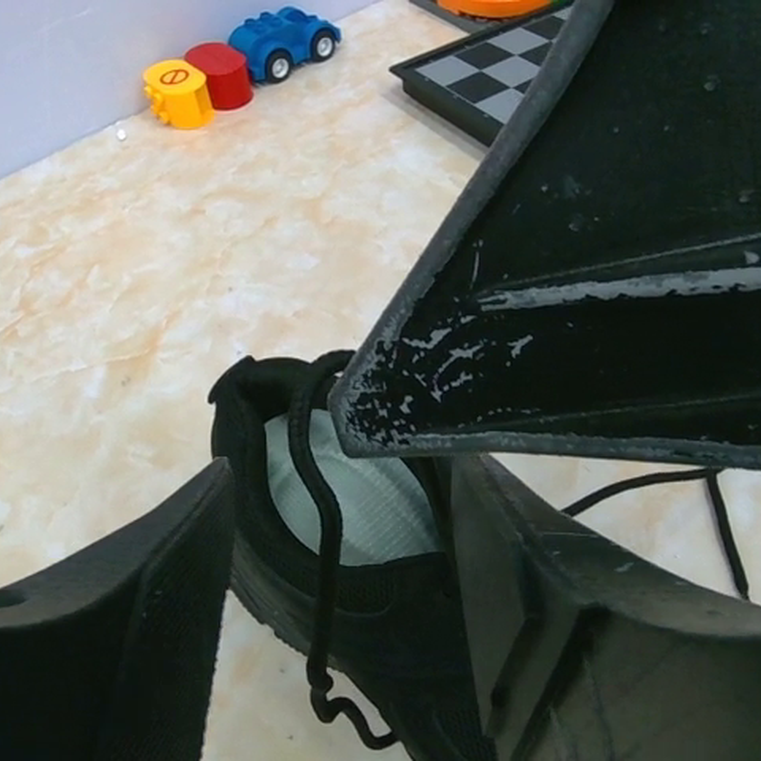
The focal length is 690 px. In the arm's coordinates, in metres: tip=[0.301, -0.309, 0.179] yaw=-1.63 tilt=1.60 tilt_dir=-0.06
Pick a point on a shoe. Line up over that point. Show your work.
Shoe: pixel (352, 590)
Going straight down, the gripper lands at: (377, 600)
Gap right in the picture ~ -0.007 m
Gap up in the picture ~ 0.005 m
Picture right, in the arm's axes = (cos(yaw), sin(yaw)) = (cos(-1.63), sin(-1.63)) = (-0.059, -0.998)
Picture up, in the arm's axes = (-sin(yaw), cos(yaw)) = (0.998, -0.059)
Move = gap right * picture right + gap up * picture up = -0.007 * (-0.059, -0.998) + 0.005 * (0.998, -0.059) = (0.005, 0.007) m
New position = tip + move = (0.301, -0.309) + (0.005, 0.007) = (0.306, -0.302) m
Distance to move = sqrt(0.005**2 + 0.007**2) = 0.009 m
Lined up already (within 0.02 m)? 0.009 < 0.02, so yes
